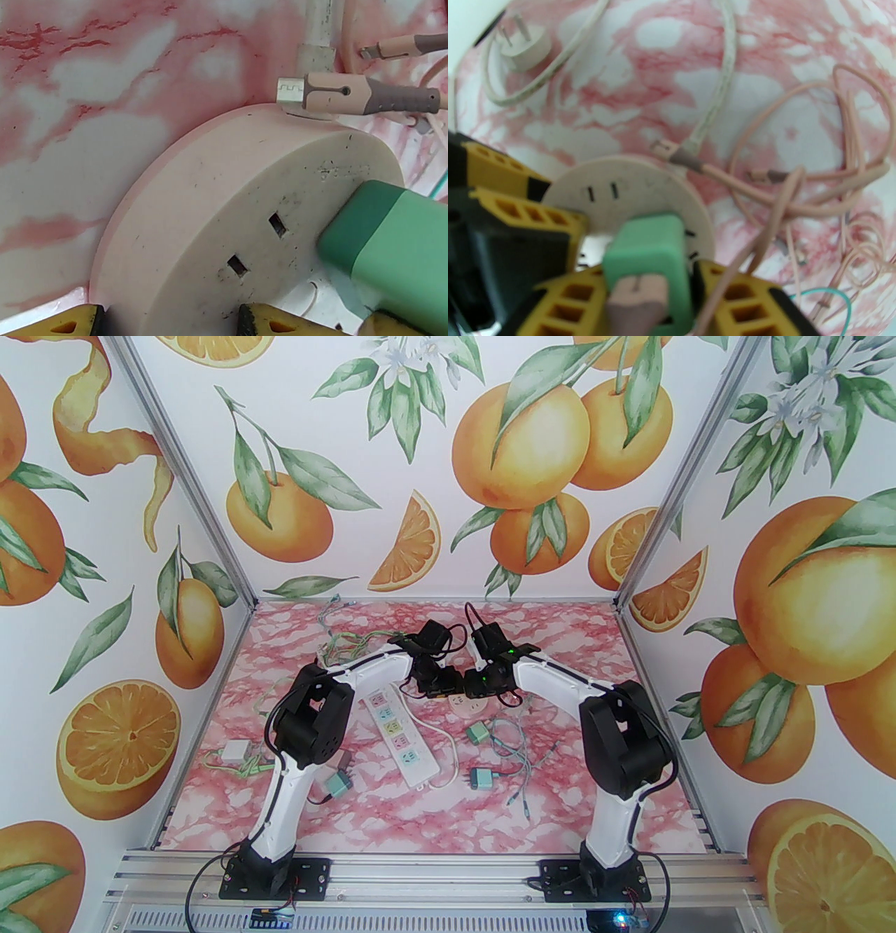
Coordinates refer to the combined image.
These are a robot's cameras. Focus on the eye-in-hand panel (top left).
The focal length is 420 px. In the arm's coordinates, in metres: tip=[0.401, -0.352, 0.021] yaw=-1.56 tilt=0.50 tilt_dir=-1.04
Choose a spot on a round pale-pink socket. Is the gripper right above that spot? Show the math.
Round pale-pink socket: at (217, 218)
Where the gripper would land: (147, 309)
Offset right in the picture ≈ 0.009 m
Offset up in the picture ≈ 0.029 m
Picture right, in the arm's axes = (cos(yaw), sin(yaw)) = (cos(-1.56), sin(-1.56)) = (0.011, -1.000)
Picture up, in the arm's axes = (-sin(yaw), cos(yaw)) = (1.000, 0.011)
Move = offset right * picture right + offset up * picture up = 0.009 * (0.011, -1.000) + 0.029 * (1.000, 0.011) = (0.029, -0.009) m
New position = tip + move = (0.401, -0.352) + (0.029, -0.009) = (0.430, -0.361) m
Length of the move = sqrt(0.029^2 + (-0.009)^2) = 0.030 m
Lined up (within 0.02 m)? 0.030 >= 0.02, so no
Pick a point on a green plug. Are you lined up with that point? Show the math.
Green plug: at (413, 256)
Where the gripper would land: (147, 309)
Offset right in the picture ≈ 0.043 m
Offset up in the picture ≈ 0.022 m
Picture right, in the arm's axes = (cos(yaw), sin(yaw)) = (cos(-1.56), sin(-1.56)) = (0.011, -1.000)
Picture up, in the arm's axes = (-sin(yaw), cos(yaw)) = (1.000, 0.011)
Move = offset right * picture right + offset up * picture up = 0.043 * (0.011, -1.000) + 0.022 * (1.000, 0.011) = (0.022, -0.043) m
New position = tip + move = (0.401, -0.352) + (0.022, -0.043) = (0.423, -0.395) m
Length of the move = sqrt(0.022^2 + (-0.043)^2) = 0.048 m
Lined up (within 0.02 m)? 0.048 >= 0.02, so no
